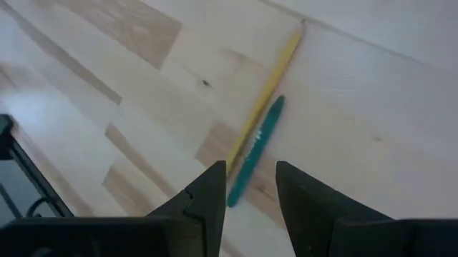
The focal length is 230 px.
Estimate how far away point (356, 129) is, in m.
0.15
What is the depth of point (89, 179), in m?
0.24
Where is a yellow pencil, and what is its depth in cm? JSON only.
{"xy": [287, 54], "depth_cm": 16.6}
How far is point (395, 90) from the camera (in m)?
0.14
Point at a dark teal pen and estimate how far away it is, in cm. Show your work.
Pixel: (274, 113)
Endpoints: (229, 206), (282, 95)
Apparent span = √((282 − 229)² + (206 − 95)²) = 123 px
Real span ≈ 9.1 cm
Depth = focal length × real span / apparent span = 230 × 9.1 / 123 = 17.0 cm
